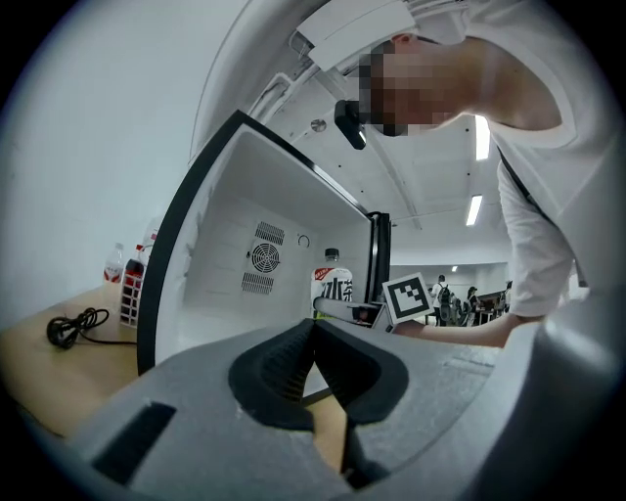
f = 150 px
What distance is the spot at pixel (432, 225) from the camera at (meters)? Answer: 4.141 m.
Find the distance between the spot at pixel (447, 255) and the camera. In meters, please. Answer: 3.824 m.
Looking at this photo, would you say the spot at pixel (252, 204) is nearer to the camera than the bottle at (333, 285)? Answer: No.
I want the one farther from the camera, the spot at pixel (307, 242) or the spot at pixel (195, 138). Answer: The spot at pixel (195, 138).
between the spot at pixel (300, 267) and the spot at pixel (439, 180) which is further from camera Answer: The spot at pixel (439, 180).
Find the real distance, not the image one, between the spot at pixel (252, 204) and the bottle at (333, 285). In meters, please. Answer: 0.311 m.
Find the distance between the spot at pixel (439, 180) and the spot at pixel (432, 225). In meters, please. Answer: 2.256 m.
